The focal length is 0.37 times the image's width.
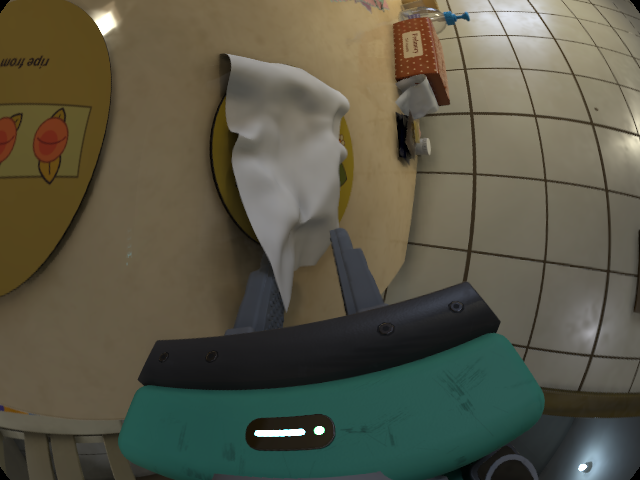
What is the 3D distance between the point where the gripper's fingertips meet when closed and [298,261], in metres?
0.04

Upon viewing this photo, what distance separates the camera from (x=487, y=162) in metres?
0.36

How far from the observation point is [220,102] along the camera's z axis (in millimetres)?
120

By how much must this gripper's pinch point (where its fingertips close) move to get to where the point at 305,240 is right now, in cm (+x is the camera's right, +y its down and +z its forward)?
(-0.4, -0.6, 3.3)

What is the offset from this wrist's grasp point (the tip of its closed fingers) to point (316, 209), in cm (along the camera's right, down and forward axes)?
(0.5, -2.8, 1.7)

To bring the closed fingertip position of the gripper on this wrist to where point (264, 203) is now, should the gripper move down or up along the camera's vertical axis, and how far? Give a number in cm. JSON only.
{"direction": "up", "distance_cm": 2.6}

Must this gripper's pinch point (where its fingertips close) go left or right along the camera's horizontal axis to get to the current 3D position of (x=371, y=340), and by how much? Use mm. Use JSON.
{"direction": "right", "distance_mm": 21}

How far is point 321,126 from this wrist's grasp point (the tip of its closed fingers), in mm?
107

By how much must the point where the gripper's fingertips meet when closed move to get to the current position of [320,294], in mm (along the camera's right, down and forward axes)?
(8, 47, 74)

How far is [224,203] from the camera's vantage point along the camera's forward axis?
0.438ft

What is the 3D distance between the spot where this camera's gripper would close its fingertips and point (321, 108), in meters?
0.12

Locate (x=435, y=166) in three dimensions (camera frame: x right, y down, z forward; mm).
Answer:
(236, -150, 428)

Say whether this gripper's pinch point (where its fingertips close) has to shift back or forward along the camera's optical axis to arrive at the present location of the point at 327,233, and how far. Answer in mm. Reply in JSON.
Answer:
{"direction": "forward", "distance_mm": 48}

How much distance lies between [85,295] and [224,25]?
7.30 inches

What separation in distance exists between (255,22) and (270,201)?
148 mm

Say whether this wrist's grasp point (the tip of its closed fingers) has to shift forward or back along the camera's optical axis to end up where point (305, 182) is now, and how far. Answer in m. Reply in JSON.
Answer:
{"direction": "forward", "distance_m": 0.020}

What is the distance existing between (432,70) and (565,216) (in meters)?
0.34

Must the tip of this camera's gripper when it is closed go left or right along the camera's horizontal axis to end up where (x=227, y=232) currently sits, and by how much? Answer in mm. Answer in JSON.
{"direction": "left", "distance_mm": 51}

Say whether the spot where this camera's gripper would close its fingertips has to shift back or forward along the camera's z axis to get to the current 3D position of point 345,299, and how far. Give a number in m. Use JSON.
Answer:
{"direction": "back", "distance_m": 0.063}

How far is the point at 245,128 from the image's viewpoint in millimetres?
128
